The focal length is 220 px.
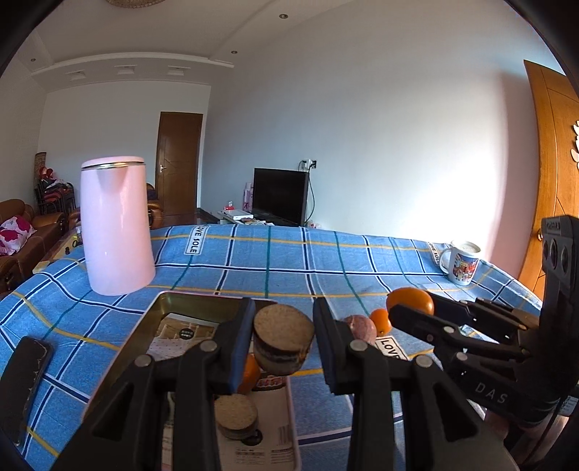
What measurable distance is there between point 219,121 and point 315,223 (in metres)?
2.748

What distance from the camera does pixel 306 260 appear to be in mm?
449

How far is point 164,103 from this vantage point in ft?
10.029

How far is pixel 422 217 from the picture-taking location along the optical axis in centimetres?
115.2

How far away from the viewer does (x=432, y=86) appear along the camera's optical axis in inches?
33.78

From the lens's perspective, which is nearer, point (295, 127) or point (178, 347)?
point (178, 347)

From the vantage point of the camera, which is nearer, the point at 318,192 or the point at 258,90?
the point at 318,192

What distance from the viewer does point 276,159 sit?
2.167 meters

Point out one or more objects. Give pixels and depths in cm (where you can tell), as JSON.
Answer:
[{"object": "tall pink kettle", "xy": [115, 226], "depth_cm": 25.9}, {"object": "dark phone", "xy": [25, 377]}, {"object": "blue checked cloth", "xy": [290, 261], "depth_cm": 44.2}, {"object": "open pink tin box", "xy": [203, 301], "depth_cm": 24.8}, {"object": "printed mug", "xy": [461, 263], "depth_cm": 41.2}]

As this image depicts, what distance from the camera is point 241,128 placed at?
265.7cm

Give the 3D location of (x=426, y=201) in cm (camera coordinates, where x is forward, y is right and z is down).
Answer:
(111.0, 86.6, -28.2)

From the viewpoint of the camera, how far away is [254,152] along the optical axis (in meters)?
2.492

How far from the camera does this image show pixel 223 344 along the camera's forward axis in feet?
0.266

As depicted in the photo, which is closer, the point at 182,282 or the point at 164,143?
the point at 182,282

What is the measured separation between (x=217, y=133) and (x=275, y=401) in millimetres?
3937

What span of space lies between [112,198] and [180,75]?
4335 mm

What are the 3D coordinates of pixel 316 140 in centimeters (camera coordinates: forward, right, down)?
(170.1, 28.5, -91.2)

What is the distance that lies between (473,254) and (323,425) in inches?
19.97
